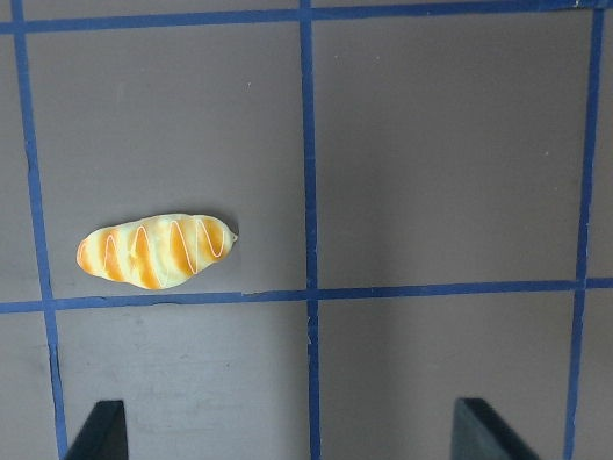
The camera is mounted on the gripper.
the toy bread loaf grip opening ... 6.1 cm
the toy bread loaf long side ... 13.5 cm
